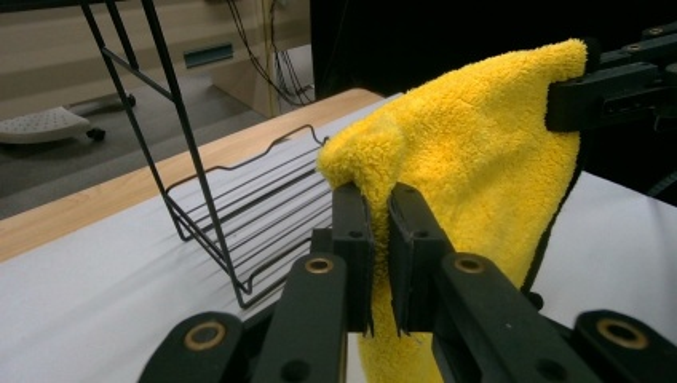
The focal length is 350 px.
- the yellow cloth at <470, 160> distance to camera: 5.2 in
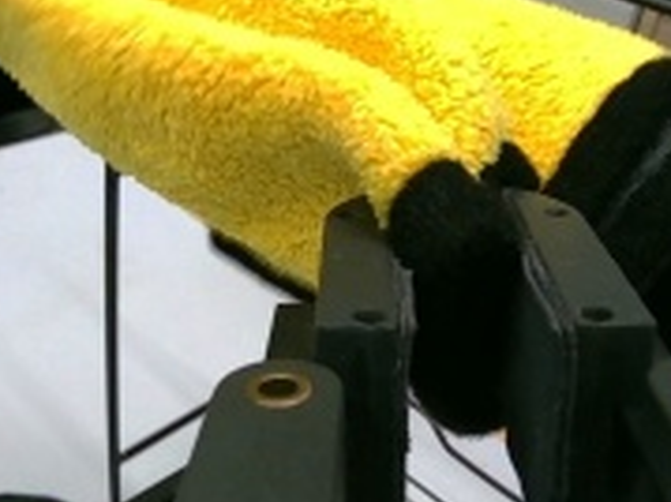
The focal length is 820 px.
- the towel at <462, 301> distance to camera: 3.5 in
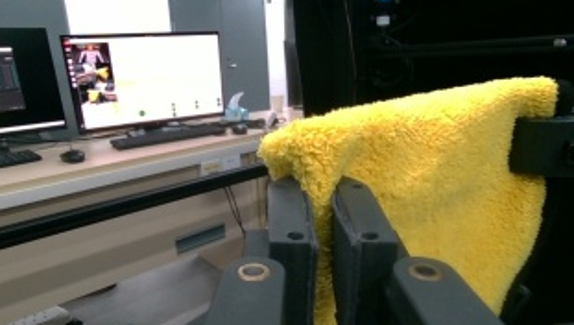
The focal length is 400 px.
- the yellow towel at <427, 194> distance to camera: 5.6 in
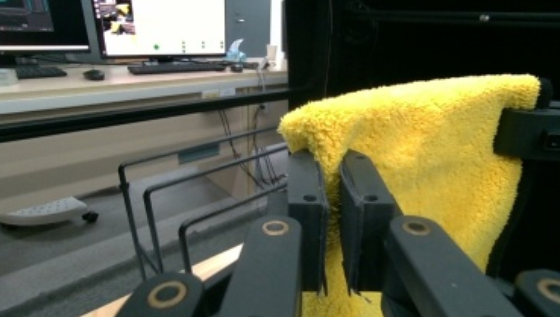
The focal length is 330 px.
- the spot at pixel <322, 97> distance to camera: 58.8 in
